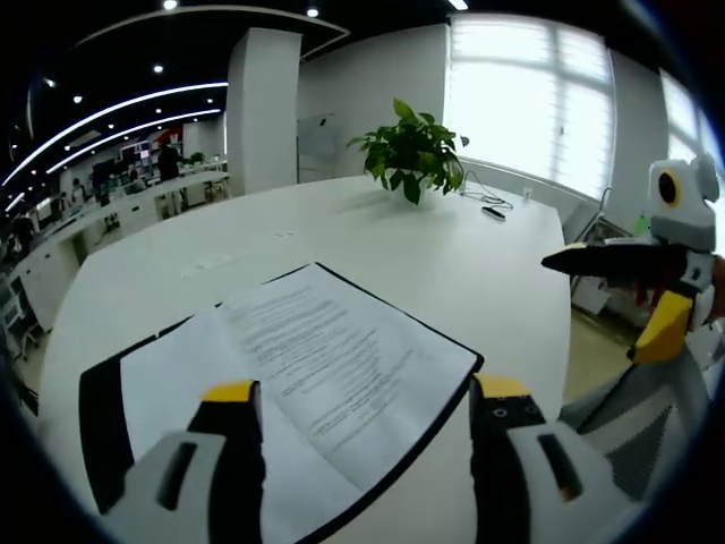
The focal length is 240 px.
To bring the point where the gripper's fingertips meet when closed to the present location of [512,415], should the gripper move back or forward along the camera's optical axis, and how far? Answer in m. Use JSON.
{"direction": "back", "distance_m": 0.055}

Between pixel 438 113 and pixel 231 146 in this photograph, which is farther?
pixel 231 146

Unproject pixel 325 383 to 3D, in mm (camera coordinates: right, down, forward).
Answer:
(-37, 105, 205)

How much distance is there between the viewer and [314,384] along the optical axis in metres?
0.20

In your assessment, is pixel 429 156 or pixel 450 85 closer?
pixel 429 156

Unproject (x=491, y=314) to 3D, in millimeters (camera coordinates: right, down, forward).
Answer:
(186, 63, 313)

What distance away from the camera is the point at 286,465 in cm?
13.2

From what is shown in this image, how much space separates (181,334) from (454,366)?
0.33 m

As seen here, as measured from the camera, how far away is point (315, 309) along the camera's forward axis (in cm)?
29.9

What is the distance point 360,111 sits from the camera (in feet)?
8.17

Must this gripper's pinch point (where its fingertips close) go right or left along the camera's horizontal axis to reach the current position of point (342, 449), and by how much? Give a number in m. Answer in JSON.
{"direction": "left", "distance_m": 0.021}

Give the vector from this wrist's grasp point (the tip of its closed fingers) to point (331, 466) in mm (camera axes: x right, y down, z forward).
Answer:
(-29, 90, 20)

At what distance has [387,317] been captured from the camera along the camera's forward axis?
28.8 centimetres

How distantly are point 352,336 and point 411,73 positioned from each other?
2.83 metres

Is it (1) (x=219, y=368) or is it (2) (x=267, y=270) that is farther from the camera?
(2) (x=267, y=270)

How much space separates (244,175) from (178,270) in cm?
235.8

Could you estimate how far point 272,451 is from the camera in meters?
0.14

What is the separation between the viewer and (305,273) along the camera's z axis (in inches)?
14.78

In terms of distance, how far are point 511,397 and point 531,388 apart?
0.661 ft

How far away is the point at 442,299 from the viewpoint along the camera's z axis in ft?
1.13

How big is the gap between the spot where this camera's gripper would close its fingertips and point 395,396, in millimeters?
99

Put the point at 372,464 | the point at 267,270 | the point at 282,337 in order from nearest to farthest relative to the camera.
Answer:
1. the point at 372,464
2. the point at 282,337
3. the point at 267,270

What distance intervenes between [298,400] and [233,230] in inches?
20.71

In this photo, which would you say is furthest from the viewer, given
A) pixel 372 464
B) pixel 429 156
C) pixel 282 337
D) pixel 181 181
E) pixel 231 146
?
pixel 231 146

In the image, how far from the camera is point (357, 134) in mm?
2644

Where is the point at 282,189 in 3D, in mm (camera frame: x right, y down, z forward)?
(-379, -377, 1006)

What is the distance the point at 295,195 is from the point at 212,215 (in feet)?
1.12
